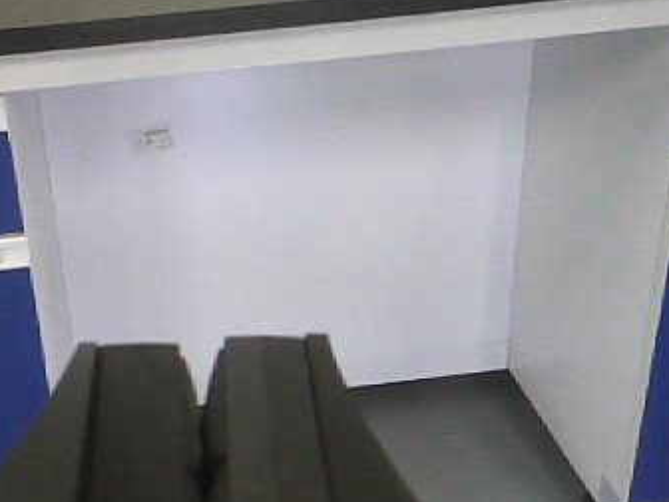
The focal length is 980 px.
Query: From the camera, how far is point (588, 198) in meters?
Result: 1.26 m.
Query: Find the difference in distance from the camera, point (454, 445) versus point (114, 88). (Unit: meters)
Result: 0.24 m.
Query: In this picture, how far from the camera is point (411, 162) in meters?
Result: 1.41 m.
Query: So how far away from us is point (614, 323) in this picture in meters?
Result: 1.25 m.
